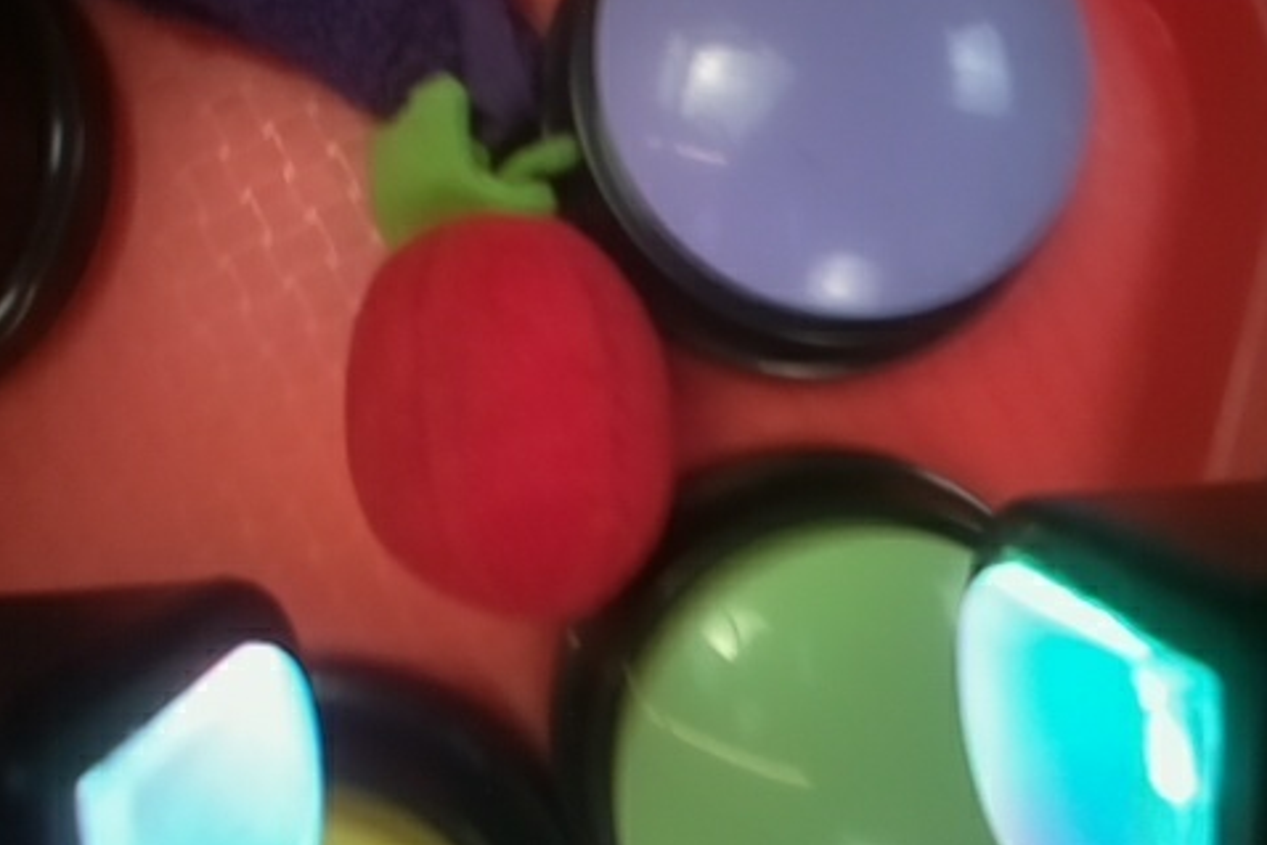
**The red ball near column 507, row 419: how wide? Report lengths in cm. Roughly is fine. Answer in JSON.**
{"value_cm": 4}

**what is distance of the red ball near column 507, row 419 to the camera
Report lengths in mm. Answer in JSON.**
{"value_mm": 103}

